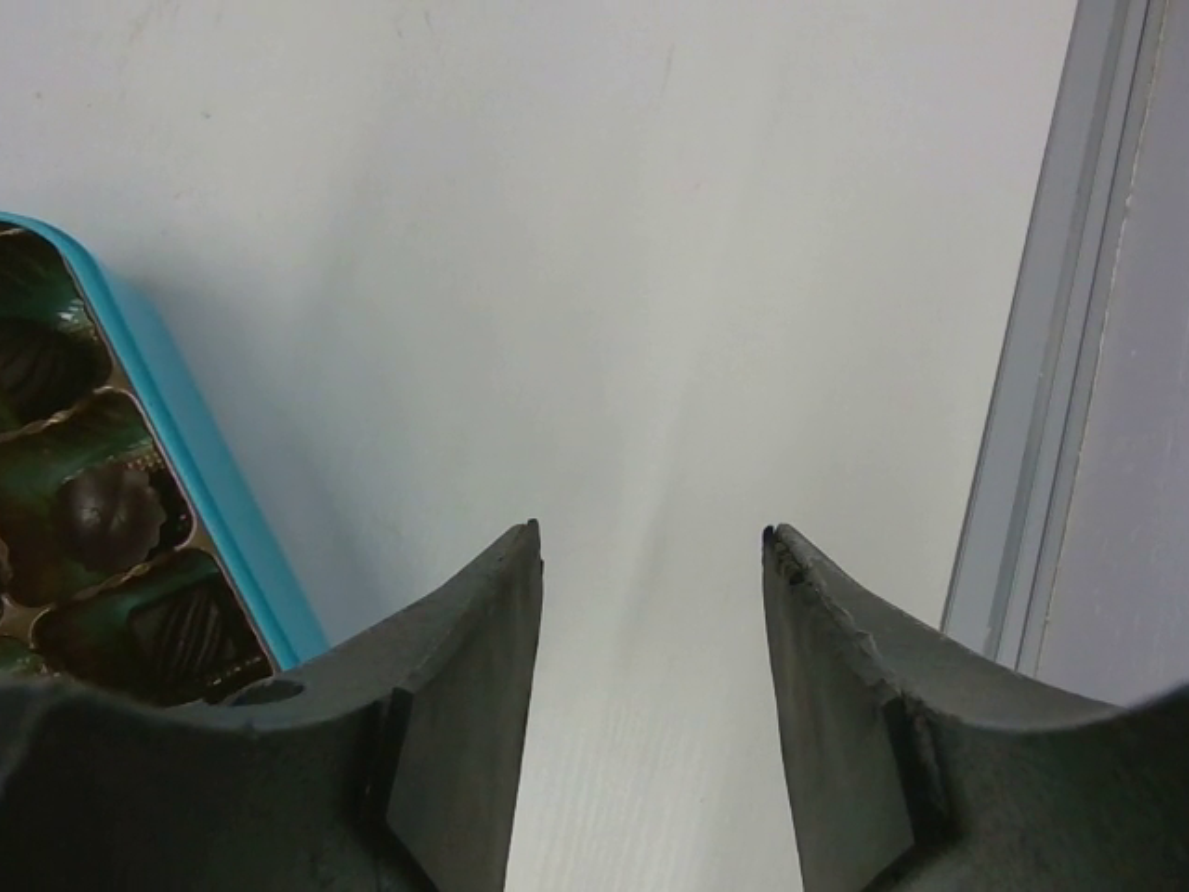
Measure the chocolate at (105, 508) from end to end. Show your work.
Actual size ≈ 2.8 cm
Edges: (86, 470), (134, 566)
Apparent size = sqrt((134 - 86)^2 + (566 - 470)^2) = 107 px
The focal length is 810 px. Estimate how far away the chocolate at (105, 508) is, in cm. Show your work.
Depth = focal length * actual size / apparent size = 810 * 2.8 / 107 = 21.2 cm
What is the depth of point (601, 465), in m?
0.280
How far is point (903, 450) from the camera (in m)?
0.318
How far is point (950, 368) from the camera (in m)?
0.328
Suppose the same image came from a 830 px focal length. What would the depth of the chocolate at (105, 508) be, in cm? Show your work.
Depth = focal length * actual size / apparent size = 830 * 2.8 / 107 = 21.7 cm
